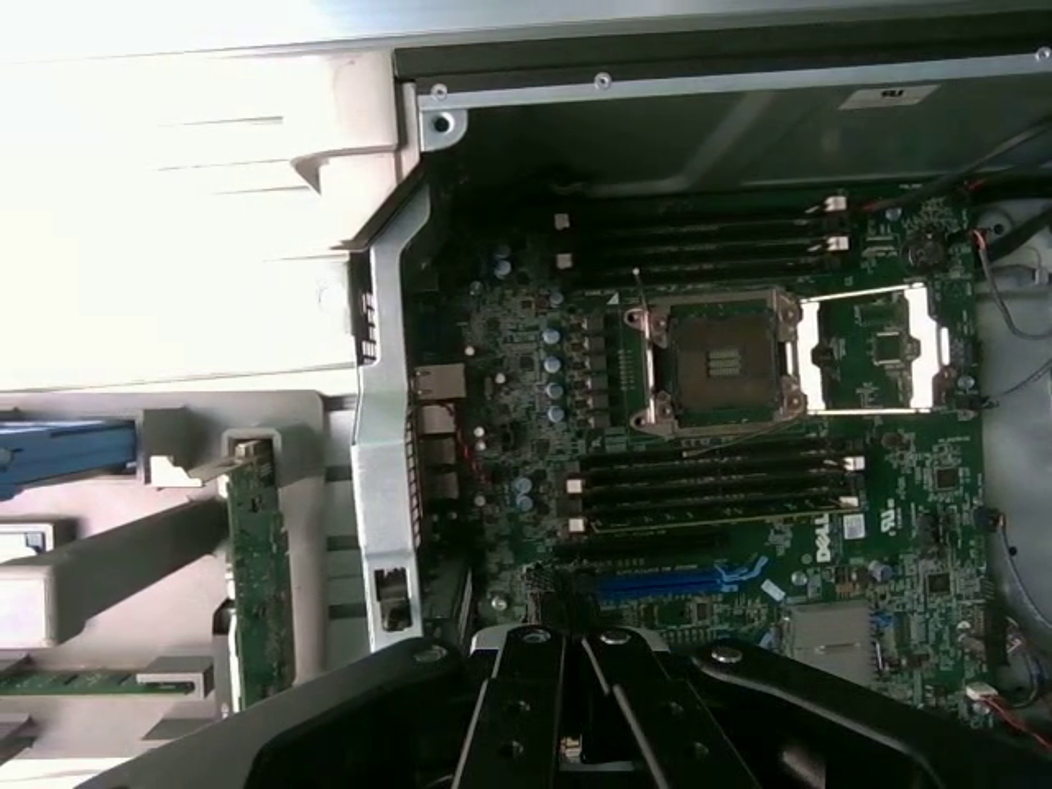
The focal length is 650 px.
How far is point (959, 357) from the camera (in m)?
0.348
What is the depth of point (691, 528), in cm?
35.0
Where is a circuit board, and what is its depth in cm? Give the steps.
Pixel: (582, 428)
Opposite edges: (433, 484), (981, 451)
Span in pixels = sqrt((981 - 433)^2 + (484 - 451)^2) = 549 px
Actual span: about 29.9 cm
Depth = focal length * actual span / span in pixels = 650 * 29.9 / 549 = 35.4 cm
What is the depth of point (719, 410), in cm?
34.7
